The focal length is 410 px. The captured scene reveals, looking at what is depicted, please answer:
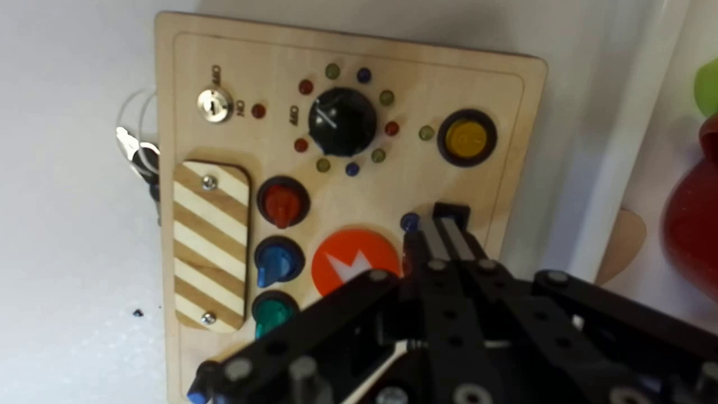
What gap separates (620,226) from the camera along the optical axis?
0.200 meters

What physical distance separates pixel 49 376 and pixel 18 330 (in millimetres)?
36

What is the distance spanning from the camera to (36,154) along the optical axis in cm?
20.6

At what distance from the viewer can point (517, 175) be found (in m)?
0.167

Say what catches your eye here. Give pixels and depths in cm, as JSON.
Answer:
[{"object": "blue light", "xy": [410, 222], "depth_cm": 17.5}, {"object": "small black square switch", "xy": [449, 209], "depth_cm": 17.1}, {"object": "black dial", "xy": [342, 121], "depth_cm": 15.4}, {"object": "red disc", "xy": [350, 261], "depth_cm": 18.1}, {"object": "yellow round button", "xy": [466, 138], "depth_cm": 16.1}]

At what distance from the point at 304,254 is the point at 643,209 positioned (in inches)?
6.42

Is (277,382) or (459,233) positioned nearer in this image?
(277,382)

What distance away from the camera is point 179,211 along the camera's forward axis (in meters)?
0.176

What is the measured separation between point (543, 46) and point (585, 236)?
0.083 m

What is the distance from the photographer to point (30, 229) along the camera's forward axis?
0.222m

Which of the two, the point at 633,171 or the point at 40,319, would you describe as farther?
the point at 40,319

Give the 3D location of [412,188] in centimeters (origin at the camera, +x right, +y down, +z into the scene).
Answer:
(2.2, -0.6, 17.0)

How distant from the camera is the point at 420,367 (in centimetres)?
8.9

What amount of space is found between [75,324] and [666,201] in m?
0.325

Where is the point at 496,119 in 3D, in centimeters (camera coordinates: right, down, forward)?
(5.3, -3.2, 16.0)

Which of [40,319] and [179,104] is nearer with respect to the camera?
[179,104]

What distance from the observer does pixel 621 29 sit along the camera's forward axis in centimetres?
16.7

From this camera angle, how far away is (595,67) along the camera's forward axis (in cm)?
17.7
